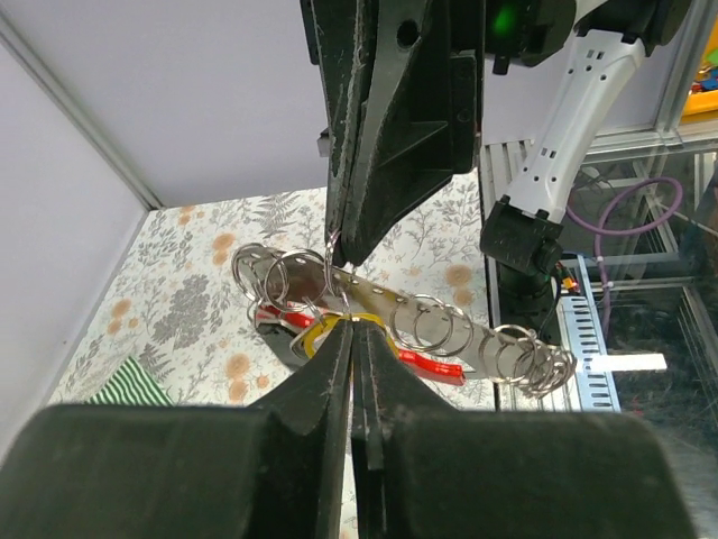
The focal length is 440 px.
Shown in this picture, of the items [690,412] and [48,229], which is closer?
[690,412]

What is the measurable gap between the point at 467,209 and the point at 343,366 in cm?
66.4

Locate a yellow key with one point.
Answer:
(325, 329)

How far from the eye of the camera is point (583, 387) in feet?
1.66

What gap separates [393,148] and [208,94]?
2.405 ft

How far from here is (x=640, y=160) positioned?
709 mm

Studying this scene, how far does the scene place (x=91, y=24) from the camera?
2.290 feet

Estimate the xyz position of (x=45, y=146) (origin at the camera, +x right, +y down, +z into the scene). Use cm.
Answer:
(-56.8, -23.1, 77.4)

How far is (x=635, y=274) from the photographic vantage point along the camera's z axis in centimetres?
57.6

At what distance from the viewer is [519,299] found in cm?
58.3

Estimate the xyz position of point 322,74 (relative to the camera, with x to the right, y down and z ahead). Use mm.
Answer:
(-14, -73, 158)

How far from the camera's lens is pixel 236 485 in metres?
0.03

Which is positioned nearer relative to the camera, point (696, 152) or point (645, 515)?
point (645, 515)

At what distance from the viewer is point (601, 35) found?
42.6 cm

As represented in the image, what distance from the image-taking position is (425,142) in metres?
0.18

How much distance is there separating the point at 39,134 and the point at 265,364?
58.6cm

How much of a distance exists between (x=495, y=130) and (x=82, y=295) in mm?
834

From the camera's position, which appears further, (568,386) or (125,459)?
(568,386)
